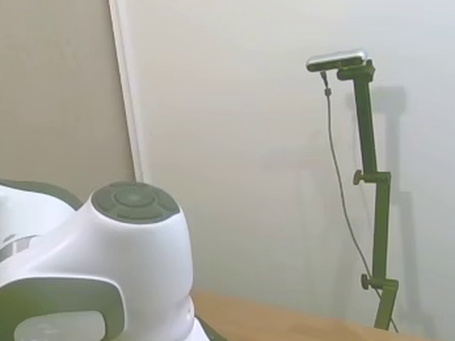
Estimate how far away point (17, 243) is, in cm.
42.3
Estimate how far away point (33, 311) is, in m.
0.382
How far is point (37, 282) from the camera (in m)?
0.387
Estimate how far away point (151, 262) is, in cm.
40.2
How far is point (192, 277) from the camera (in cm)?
44.7
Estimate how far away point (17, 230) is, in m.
0.442
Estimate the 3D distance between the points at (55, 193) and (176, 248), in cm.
15.3
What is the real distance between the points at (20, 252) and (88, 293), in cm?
6.8
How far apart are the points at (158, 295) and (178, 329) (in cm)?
5.2
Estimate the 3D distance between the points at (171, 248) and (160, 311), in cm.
6.0
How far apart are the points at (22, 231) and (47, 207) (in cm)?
4.1
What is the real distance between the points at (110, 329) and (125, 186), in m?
0.117
